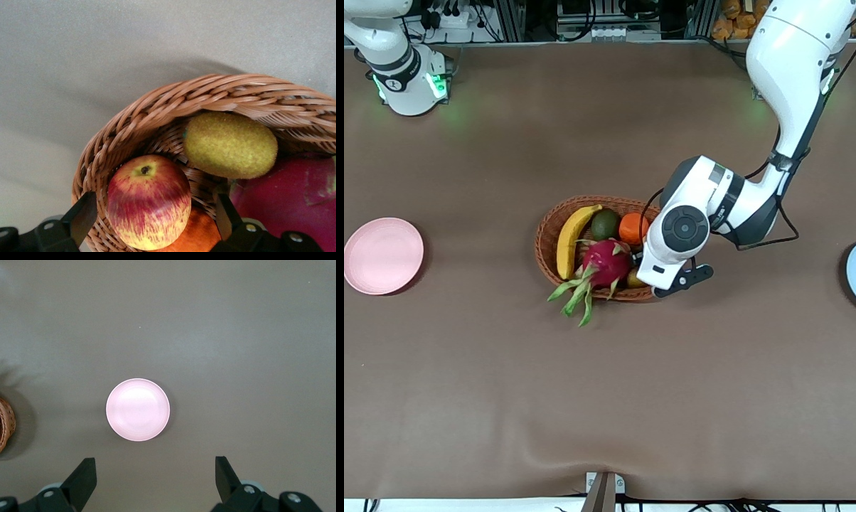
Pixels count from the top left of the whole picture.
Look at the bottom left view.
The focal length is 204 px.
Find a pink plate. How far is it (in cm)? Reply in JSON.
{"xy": [138, 409], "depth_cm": 64.4}
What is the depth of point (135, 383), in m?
0.636
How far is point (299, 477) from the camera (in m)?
0.675
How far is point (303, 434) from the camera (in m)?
0.665
